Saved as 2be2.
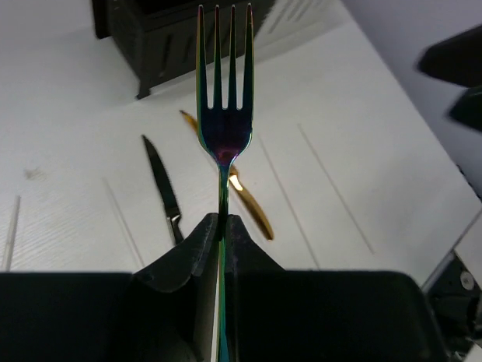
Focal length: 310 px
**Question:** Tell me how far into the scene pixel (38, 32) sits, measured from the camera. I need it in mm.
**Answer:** Approximately 377 mm.

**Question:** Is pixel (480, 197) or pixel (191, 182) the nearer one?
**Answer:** Pixel (191, 182).

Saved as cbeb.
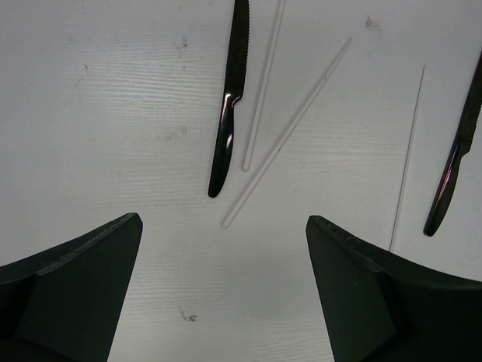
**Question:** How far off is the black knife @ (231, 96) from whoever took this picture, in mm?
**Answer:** Approximately 298 mm.

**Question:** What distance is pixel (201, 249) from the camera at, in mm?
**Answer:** Approximately 306 mm.

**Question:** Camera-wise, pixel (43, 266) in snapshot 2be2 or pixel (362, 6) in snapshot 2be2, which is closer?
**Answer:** Pixel (43, 266) in snapshot 2be2.

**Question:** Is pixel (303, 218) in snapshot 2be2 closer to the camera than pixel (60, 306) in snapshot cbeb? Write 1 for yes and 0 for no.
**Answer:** 0

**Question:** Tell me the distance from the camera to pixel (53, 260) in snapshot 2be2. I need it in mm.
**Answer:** Approximately 318 mm.

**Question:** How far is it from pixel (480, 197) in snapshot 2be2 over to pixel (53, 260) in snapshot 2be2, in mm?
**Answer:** Approximately 757 mm.

